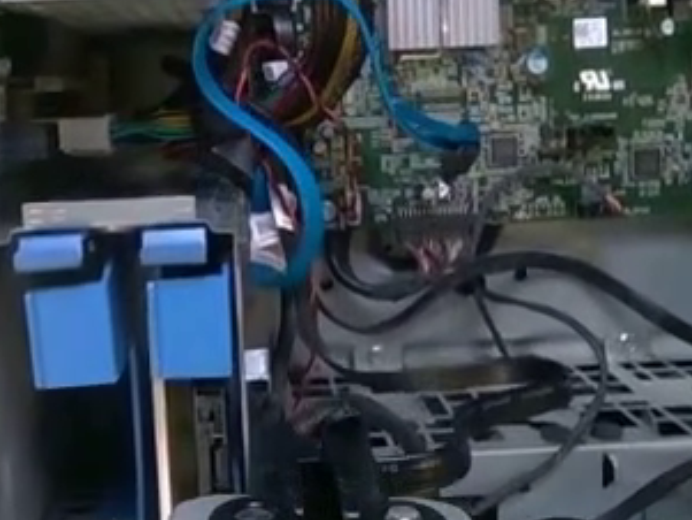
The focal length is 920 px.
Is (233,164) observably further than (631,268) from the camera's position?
No

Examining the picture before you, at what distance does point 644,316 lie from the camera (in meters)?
0.39

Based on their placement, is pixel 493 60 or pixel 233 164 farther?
pixel 493 60

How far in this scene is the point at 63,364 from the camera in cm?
23.0

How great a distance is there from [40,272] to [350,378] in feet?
0.59

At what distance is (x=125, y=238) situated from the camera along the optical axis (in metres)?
0.24

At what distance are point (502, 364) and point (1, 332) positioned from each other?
0.712ft

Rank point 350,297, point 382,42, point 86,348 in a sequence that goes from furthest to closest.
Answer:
point 350,297, point 382,42, point 86,348

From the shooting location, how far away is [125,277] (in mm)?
243

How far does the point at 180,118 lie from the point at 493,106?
0.14 meters

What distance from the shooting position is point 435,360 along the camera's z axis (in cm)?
40.0

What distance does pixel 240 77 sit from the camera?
31.3 centimetres

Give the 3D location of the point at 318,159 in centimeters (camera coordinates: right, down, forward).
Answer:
(-1.1, -4.0, 36.4)

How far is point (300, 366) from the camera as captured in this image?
38.5 cm

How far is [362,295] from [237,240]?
144mm

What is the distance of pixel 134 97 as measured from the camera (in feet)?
1.14

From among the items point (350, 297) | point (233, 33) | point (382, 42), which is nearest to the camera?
point (233, 33)

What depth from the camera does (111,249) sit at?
23.7cm

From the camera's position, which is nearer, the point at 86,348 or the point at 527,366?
the point at 86,348

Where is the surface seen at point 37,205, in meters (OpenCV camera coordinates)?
(-0.078, -0.013, 0.223)

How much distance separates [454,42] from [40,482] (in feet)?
0.73

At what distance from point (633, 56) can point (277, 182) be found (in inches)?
6.31

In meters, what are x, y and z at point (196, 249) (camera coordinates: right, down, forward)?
(-0.037, -0.003, 0.225)
